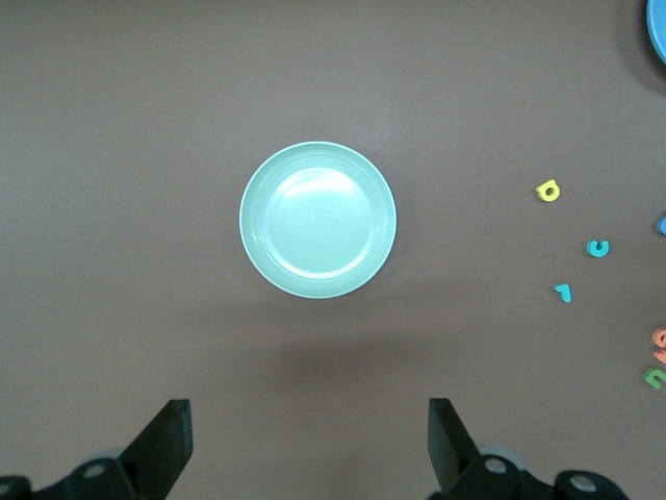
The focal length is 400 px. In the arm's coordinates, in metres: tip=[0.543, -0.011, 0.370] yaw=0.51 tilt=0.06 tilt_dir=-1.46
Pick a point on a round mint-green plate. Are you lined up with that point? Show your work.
Round mint-green plate: at (317, 207)
Where the gripper would land: (334, 262)
Offset right in the picture ≈ -0.020 m
Offset up in the picture ≈ 0.072 m
Picture right, in the arm's axes = (cos(yaw), sin(yaw)) = (cos(0.51), sin(0.51)) = (0.873, 0.488)
Picture up, in the arm's axes = (-sin(yaw), cos(yaw)) = (-0.488, 0.873)
Move = offset right × picture right + offset up × picture up = -0.020 × (0.873, 0.488) + 0.072 × (-0.488, 0.873) = (-0.053, 0.053) m
Target = tip + move = (0.543, -0.011) + (-0.053, 0.053) = (0.490, 0.042) m
Length of the move = √((-0.053)² + 0.053²) = 0.075 m
Lined up (within 0.02 m)? 0.075 ≥ 0.02, so no
